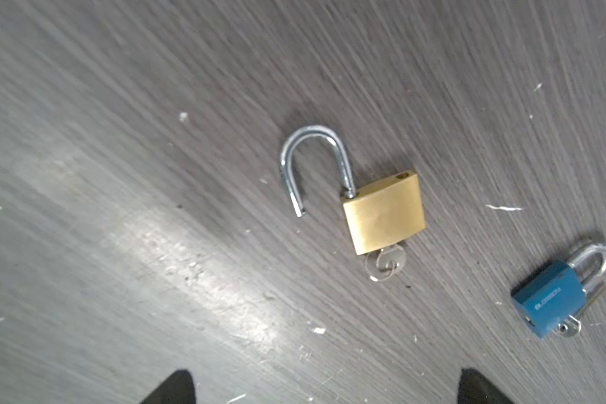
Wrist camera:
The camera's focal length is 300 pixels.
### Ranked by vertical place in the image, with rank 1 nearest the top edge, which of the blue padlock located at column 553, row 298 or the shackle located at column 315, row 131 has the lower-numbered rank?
the shackle

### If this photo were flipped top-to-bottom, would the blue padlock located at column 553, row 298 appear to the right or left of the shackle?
right

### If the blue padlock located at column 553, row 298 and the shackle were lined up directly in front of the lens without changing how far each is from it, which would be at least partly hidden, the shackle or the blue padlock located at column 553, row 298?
the blue padlock

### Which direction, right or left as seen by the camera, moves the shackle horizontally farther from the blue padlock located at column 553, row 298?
left

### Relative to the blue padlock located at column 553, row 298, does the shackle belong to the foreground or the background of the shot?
the foreground

